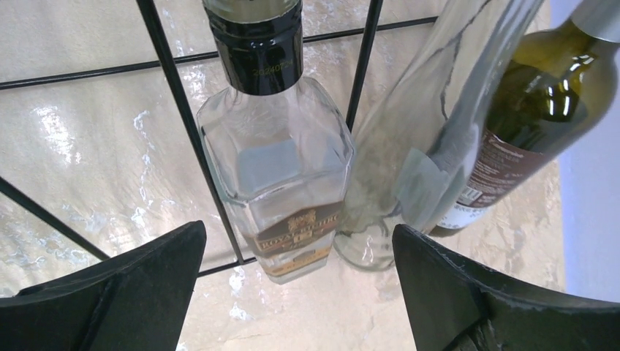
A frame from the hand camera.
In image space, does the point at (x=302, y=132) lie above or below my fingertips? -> In the frame, the point at (x=302, y=132) is above the fingertips.
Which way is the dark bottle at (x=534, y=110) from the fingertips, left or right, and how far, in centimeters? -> Something like 13.8 cm to the right.
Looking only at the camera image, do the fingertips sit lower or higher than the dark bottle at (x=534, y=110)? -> In the camera image, the fingertips appear lower than the dark bottle at (x=534, y=110).
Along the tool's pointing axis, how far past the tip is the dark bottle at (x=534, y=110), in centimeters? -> 7.2 cm.
